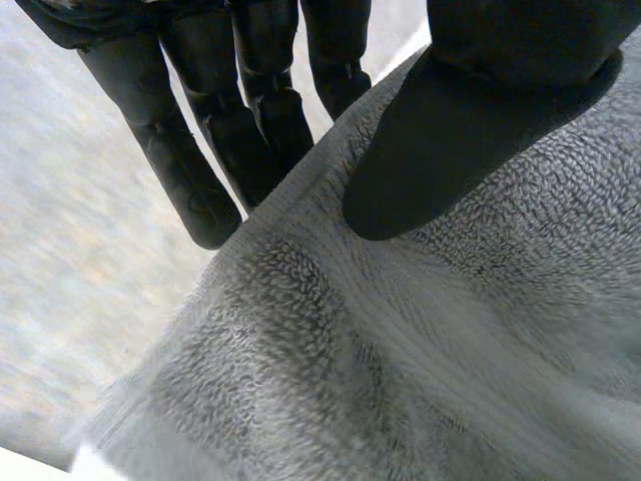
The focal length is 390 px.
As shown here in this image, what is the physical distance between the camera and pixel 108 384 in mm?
599

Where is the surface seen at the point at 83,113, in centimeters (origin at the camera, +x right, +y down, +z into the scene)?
(-33.3, -18.3, 54.7)

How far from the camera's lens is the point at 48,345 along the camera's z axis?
21.89 inches

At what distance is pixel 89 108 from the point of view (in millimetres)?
549

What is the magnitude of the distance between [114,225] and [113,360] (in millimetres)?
207

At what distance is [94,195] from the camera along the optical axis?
1.850ft

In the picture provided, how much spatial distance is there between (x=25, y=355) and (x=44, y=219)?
191 mm

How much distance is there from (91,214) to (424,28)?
2.312 feet

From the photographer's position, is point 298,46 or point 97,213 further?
point 298,46

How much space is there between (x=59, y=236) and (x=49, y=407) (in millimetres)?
249

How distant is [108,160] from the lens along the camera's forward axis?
568 mm

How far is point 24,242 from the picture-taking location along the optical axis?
52.9 cm

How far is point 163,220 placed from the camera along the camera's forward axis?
61.4 cm

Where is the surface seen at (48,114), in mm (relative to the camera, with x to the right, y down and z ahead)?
(-369, -175, 527)

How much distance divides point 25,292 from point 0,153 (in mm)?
186

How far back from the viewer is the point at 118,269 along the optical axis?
0.589 meters

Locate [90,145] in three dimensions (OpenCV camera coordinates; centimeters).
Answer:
(-32.8, -13.9, 55.5)

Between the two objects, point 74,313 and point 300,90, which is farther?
point 300,90

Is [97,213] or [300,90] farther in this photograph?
[300,90]

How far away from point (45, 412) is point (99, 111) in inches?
17.33

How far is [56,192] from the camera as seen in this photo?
541 mm
